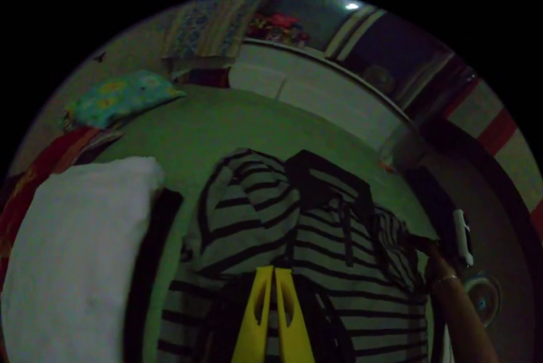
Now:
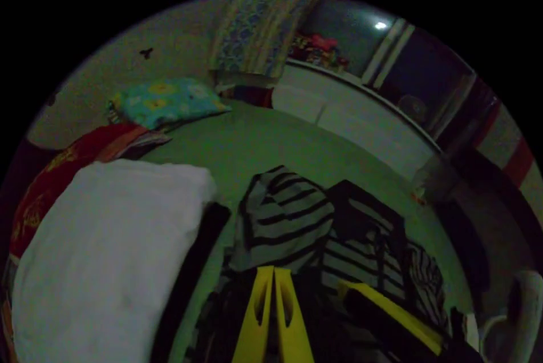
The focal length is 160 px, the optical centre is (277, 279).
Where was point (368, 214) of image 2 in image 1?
[331, 182]
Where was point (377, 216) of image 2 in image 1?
[340, 184]
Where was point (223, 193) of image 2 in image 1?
[179, 181]
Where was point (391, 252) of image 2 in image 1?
[358, 219]
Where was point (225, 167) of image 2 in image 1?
[178, 152]
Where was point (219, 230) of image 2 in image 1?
[173, 216]
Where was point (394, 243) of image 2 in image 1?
[361, 209]
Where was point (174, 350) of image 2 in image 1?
[145, 345]
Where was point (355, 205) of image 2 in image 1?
[316, 174]
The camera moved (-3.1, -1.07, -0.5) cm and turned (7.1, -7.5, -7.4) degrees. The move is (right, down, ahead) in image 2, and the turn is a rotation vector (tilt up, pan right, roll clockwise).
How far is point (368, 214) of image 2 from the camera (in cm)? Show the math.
In image 1: (331, 182)
Lens distortion: too large to triangulate
Estimated depth: about 40.9 cm
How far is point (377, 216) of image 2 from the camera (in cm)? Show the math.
In image 1: (340, 184)
Lens distortion: too large to triangulate
Estimated depth: about 41.9 cm
